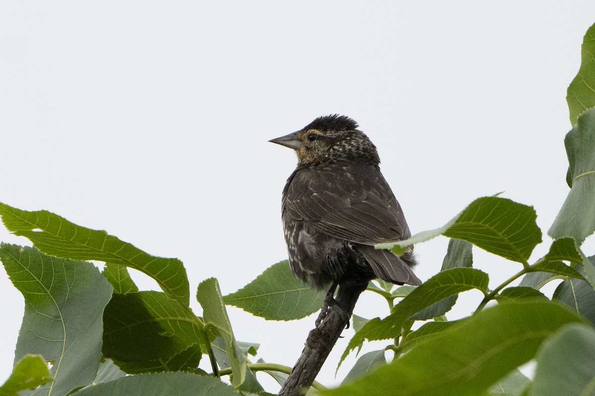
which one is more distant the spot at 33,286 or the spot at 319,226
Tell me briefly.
The spot at 319,226 is farther.
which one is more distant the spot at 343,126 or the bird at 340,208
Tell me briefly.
The spot at 343,126 is farther.
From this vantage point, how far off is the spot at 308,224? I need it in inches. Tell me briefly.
26.2 inches.
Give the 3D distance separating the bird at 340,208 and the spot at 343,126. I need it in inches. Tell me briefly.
About 8.1 inches, straight-line.
